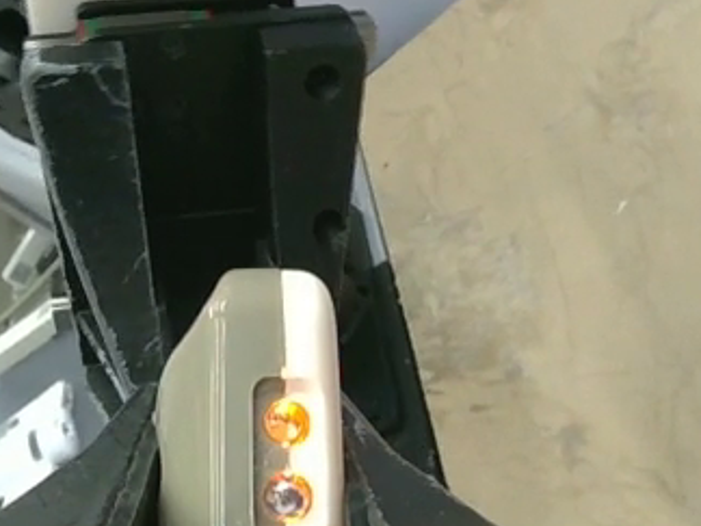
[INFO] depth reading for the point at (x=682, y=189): 46 cm
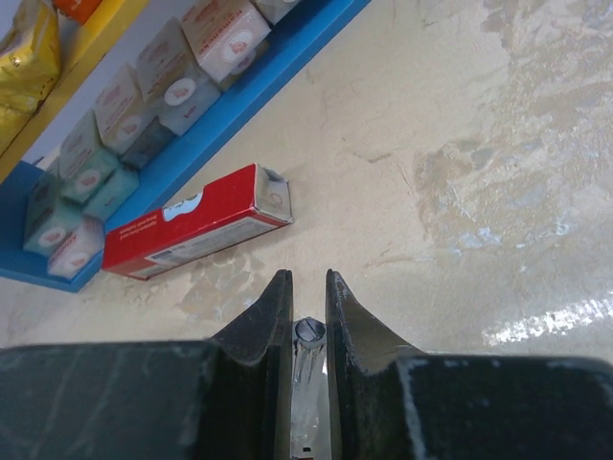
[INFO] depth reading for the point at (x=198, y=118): 41 cm
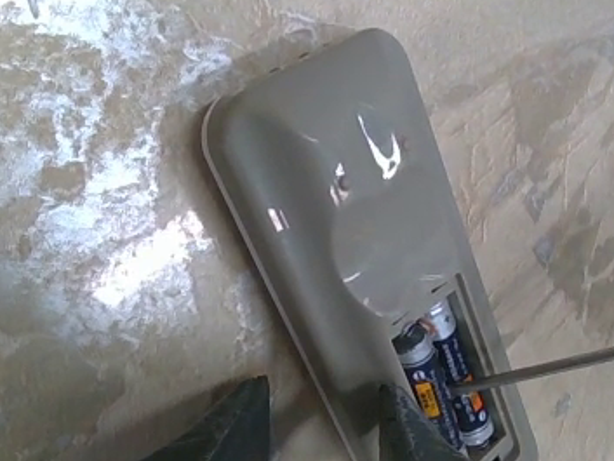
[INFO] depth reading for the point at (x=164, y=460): 10 cm
